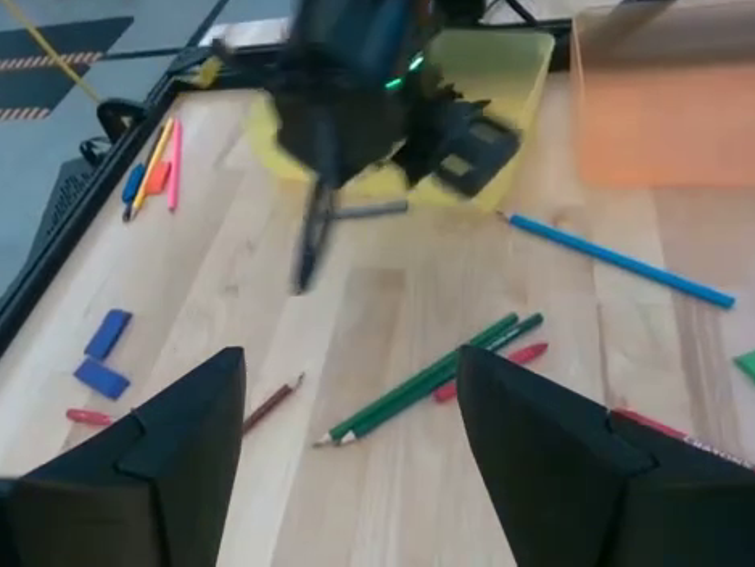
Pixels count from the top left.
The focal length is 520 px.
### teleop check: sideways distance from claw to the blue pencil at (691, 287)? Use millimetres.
About 257 mm to the right.

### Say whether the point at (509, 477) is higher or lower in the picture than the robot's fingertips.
The point at (509, 477) is lower in the picture.

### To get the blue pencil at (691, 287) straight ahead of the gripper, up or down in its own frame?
Shift down.

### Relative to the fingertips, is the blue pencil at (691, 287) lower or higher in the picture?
The blue pencil at (691, 287) is higher in the picture.

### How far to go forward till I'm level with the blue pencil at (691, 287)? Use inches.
9.5 in ahead.

